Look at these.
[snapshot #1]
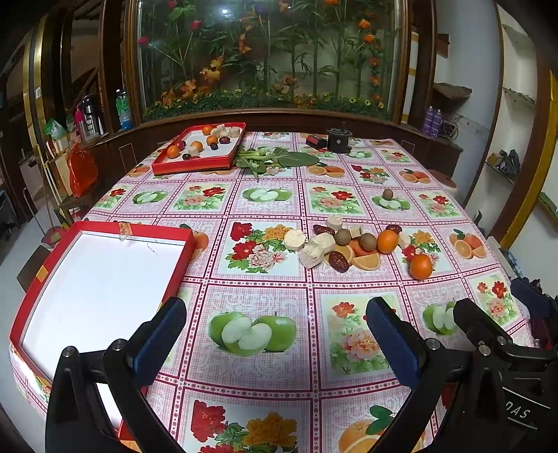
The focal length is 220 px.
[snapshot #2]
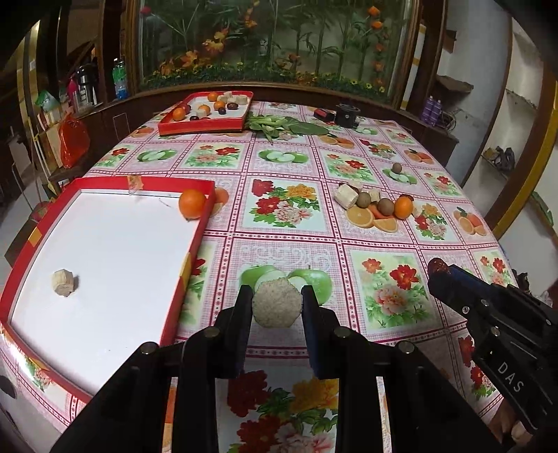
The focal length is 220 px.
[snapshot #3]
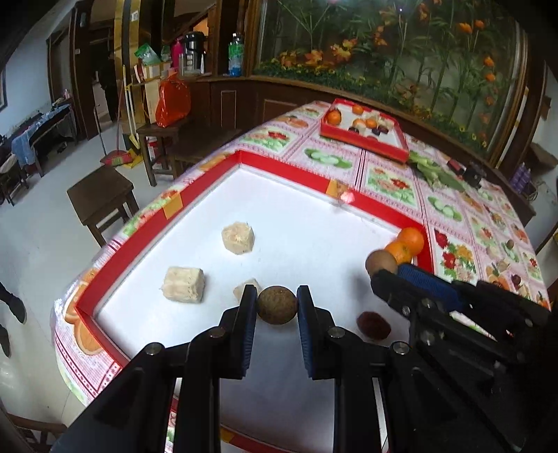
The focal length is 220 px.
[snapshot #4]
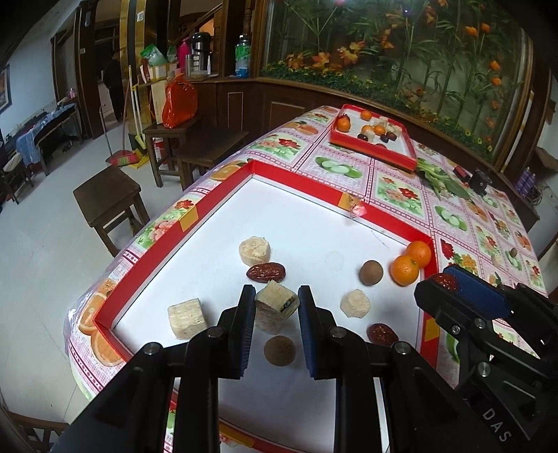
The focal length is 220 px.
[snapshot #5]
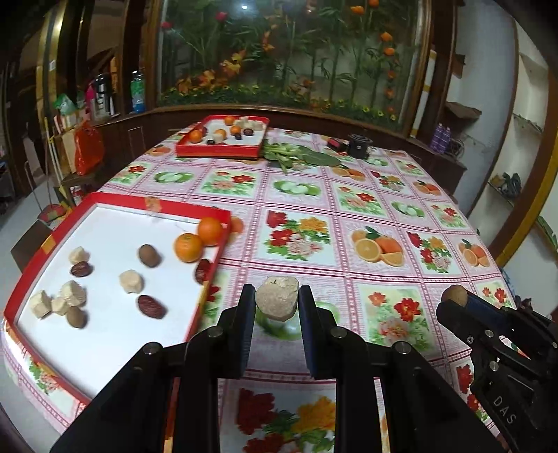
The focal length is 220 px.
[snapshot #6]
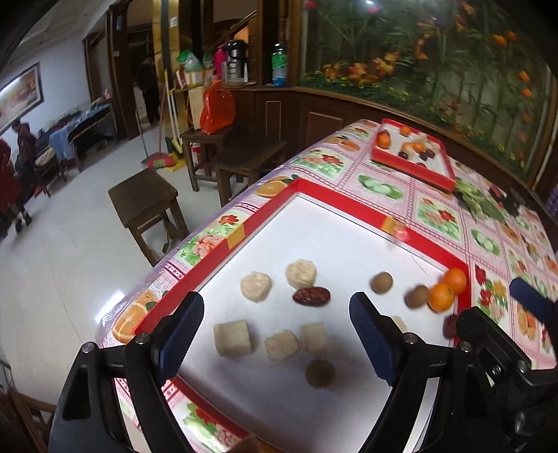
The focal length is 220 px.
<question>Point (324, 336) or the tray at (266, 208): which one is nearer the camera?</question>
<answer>point (324, 336)</answer>
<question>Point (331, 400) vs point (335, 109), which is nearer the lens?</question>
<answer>point (331, 400)</answer>
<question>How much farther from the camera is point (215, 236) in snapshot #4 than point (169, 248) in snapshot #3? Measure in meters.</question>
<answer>0.030 metres</answer>
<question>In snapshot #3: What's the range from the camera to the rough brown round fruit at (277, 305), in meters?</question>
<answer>about 0.104 metres</answer>
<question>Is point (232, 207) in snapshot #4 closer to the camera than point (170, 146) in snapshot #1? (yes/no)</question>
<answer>yes</answer>
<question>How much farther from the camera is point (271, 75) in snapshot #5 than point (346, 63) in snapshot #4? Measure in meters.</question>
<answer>0.143 metres</answer>
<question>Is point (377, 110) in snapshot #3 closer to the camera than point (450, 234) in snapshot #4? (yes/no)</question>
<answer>no</answer>
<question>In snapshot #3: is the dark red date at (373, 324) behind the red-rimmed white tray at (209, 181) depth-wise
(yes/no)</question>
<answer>no</answer>
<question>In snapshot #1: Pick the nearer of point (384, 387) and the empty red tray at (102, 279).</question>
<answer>point (384, 387)</answer>
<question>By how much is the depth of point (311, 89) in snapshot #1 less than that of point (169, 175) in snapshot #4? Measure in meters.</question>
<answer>0.272 metres</answer>
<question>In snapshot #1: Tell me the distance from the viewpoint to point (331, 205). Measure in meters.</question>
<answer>about 0.335 metres</answer>
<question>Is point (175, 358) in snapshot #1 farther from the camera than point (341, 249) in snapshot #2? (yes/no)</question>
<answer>no</answer>
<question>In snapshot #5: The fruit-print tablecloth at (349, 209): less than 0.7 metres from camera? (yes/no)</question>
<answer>yes</answer>
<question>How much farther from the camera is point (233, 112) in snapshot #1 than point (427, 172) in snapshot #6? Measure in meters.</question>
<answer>0.735 metres</answer>
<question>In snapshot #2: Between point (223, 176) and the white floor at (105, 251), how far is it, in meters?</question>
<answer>about 0.184 metres</answer>
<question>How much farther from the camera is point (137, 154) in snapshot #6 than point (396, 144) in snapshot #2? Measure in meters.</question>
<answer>1.552 metres</answer>
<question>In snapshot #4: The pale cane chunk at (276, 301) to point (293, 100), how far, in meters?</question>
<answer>about 1.279 metres</answer>
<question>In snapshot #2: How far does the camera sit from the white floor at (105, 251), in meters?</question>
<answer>about 0.174 metres</answer>
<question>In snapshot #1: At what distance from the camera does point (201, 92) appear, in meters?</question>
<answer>about 1.008 metres</answer>
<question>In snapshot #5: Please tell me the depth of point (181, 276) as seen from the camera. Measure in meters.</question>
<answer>about 0.199 metres</answer>
